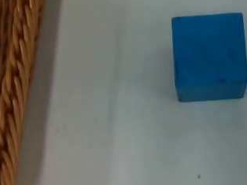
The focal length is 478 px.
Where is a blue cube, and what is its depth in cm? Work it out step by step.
Pixel: (210, 56)
Edge pixels: (174, 59), (246, 55)
Span in the image = √((246 - 174)² + (59 - 55)²) = 72 px
Physical span ≈ 4.8 cm
Depth = focal length × physical span / span in the image = 478 × 4.8 / 72 = 31.9 cm
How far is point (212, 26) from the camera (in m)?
0.32
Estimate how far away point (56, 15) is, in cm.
38.5
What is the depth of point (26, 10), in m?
0.32
